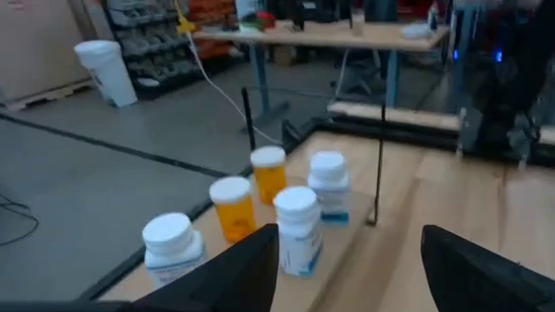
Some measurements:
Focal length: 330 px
(1) If a reach ended at the white-capped white bottle near x=329, y=180 instead of the white cap near x=230, y=187, which way must the arm go to fix it, right or left?
Solution: Left
(2) Poking the white-capped white bottle near x=329, y=180 so it drifts toward the white cap near x=230, y=187: left or right side, as the camera sees it?
Solution: Right
